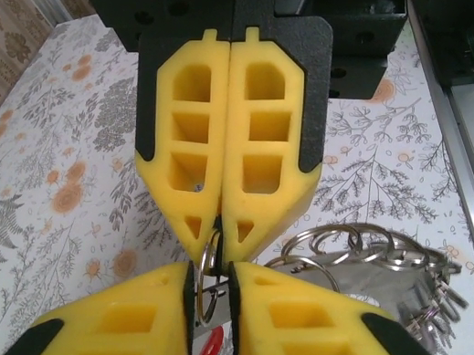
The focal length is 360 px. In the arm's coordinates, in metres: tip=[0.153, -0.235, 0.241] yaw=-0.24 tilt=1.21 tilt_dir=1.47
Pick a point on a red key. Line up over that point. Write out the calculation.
Red key: at (208, 350)
Going straight down, the gripper lands at: (211, 278)
Error right in the picture ≈ -0.082 m
Error up in the picture ≈ 0.032 m, ignoring height (the point only appears below the landing spot because of the viewpoint)
Picture right, in the arm's axes = (cos(yaw), sin(yaw)) = (cos(-0.24), sin(-0.24)) = (0.971, -0.238)
Picture up, in the arm's axes = (-sin(yaw), cos(yaw)) = (0.238, 0.971)
Move = error right × picture right + error up × picture up = -0.082 × (0.971, -0.238) + 0.032 × (0.238, 0.971) = (-0.072, 0.051) m
New position = tip + move = (0.153, -0.235) + (-0.072, 0.051) = (0.081, -0.184) m
Length of the move = √((-0.072)² + 0.051²) = 0.088 m
Lined up before the move (within 0.02 m)? 0.088 ≥ 0.02, so no
